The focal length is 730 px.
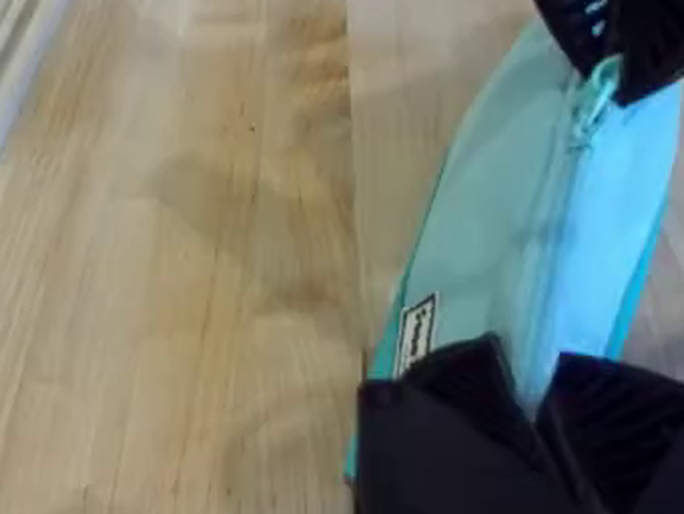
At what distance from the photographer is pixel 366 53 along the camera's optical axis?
410mm

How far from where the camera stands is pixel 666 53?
0.205m

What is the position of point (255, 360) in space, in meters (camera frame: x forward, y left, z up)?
(0.291, 0.035, -0.041)

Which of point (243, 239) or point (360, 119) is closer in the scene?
point (243, 239)

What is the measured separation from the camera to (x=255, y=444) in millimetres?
269

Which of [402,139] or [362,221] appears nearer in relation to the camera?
[362,221]

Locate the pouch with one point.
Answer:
(536, 251)

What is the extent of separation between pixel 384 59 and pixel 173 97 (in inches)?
4.56

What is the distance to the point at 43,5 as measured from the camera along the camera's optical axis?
43.7 centimetres

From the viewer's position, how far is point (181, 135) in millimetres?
376

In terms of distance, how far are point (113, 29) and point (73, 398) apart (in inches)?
9.59

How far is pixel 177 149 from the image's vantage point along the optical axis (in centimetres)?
37.0

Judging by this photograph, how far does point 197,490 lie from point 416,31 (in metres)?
0.281

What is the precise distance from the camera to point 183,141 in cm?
37.4

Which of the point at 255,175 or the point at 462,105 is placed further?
the point at 462,105

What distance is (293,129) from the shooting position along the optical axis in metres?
0.375

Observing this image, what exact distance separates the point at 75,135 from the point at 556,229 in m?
0.270

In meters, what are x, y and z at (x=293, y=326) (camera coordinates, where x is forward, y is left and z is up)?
(0.301, 0.020, -0.029)
